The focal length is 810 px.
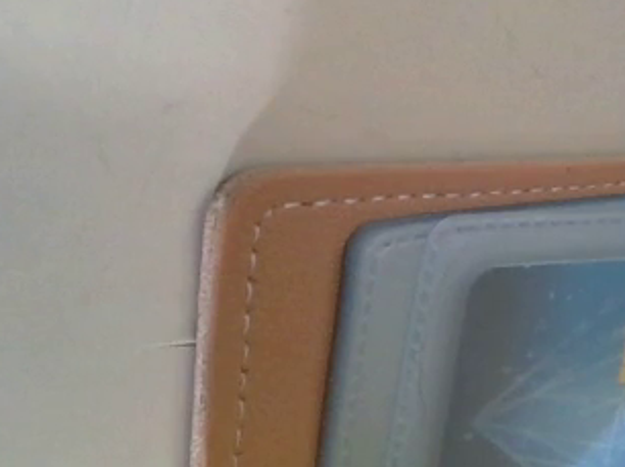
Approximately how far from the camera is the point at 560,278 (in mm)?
84

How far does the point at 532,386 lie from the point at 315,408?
2.7cm

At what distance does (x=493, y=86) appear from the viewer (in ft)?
0.262

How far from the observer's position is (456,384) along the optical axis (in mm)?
82

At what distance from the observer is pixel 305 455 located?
0.253 ft

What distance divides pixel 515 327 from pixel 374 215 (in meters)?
0.023

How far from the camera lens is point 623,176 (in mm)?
88

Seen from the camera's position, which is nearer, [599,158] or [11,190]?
[11,190]

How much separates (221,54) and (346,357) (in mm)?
29

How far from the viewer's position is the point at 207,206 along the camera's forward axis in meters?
0.067

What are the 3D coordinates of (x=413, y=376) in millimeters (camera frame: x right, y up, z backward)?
(10, -14, -78)

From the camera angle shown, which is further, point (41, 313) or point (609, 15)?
point (609, 15)

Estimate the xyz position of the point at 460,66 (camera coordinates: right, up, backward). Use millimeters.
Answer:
(14, 16, -77)

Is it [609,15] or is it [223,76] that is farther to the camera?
[609,15]

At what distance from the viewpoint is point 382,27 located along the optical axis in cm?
7.0

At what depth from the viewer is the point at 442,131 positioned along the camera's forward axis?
78 millimetres

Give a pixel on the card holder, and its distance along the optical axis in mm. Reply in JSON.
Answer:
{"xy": [268, 384], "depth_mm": 72}
